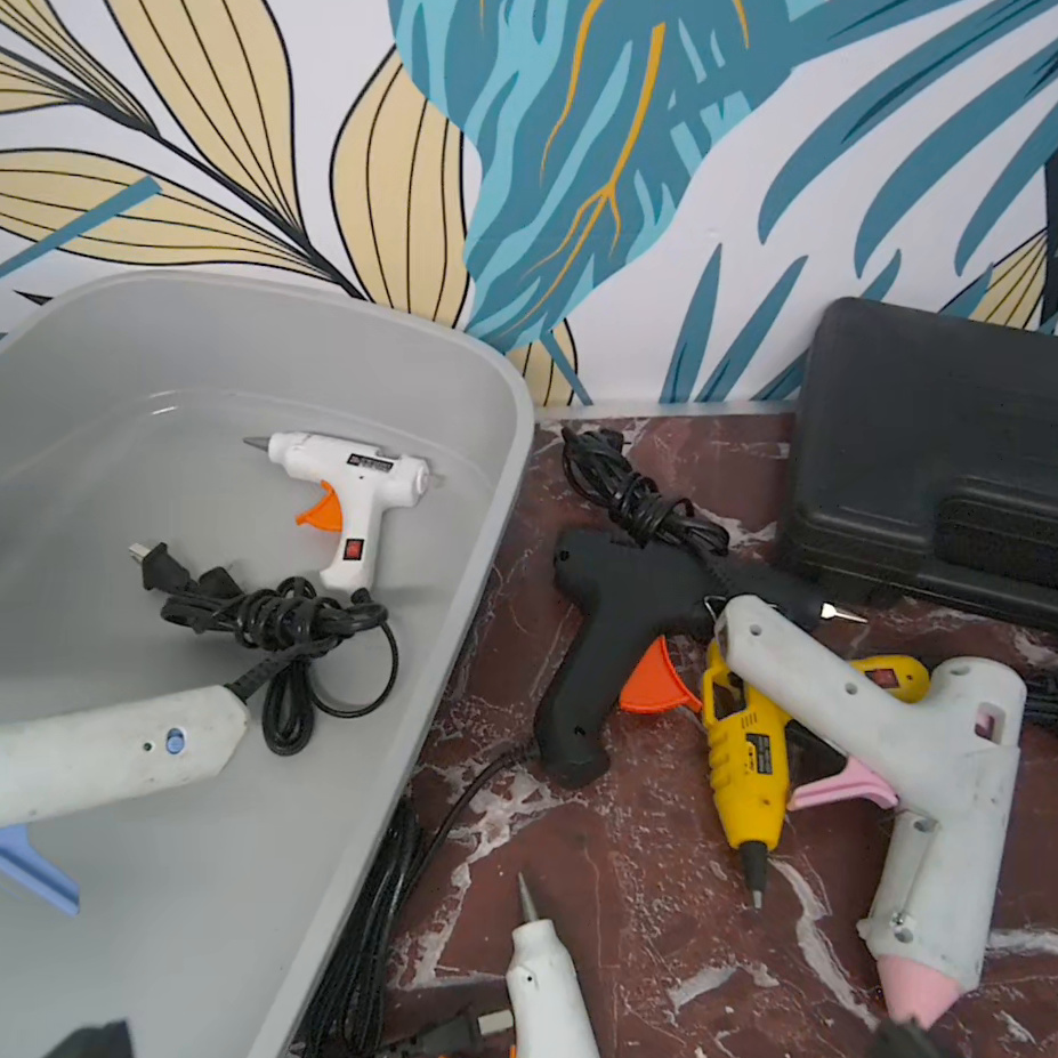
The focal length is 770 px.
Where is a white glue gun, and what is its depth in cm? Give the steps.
Position in the image: (370, 482)
Edges: (296, 518), (409, 456)
Size in pixels = √((409 - 296)² + (518 - 456)²) = 129 px
Real size ≈ 7.9 cm
Distance from the camera = focal length × real size / size in pixels = 770 × 7.9 / 129 = 47.2 cm
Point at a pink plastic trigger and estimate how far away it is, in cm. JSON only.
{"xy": [857, 782], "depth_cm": 36.3}
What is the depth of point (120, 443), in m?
0.52
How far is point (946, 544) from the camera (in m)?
0.41
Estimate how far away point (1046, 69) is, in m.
0.41
